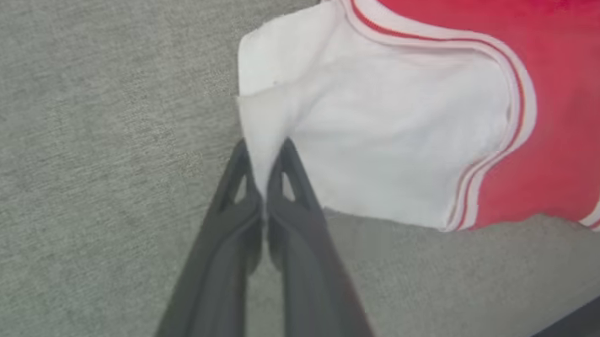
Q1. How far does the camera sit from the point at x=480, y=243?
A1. 19.9 centimeters.

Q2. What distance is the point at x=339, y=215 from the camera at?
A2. 18.1 centimeters.

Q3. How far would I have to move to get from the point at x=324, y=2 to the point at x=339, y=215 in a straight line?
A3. 9.3 centimeters.

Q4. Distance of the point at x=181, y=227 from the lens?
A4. 16.8 centimeters.

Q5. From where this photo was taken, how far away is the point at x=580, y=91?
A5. 18.7 centimeters.

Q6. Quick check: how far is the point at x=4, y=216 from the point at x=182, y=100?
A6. 8.1 centimeters.

